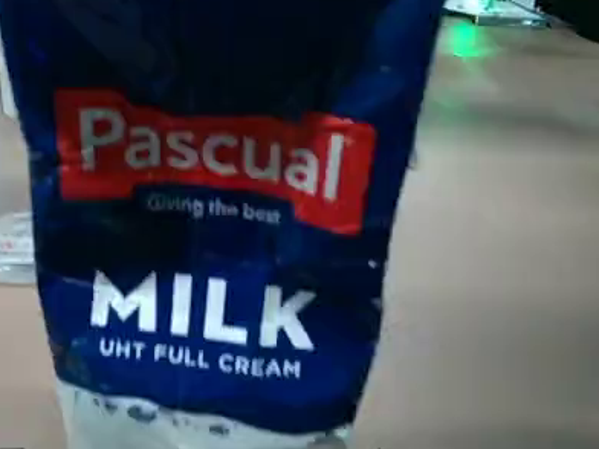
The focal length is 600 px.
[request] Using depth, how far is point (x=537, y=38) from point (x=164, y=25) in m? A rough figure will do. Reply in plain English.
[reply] Around 1.15 metres.
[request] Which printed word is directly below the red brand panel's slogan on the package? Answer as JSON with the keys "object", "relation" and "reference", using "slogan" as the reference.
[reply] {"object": "MILK", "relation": "under", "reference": "slogan"}
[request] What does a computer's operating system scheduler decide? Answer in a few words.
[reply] Which task runs next
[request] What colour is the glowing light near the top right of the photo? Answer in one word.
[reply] Green
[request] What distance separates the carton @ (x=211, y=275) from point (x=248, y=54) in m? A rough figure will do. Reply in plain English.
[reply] I'd say 0.04 metres.
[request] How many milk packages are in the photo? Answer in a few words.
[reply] Just one
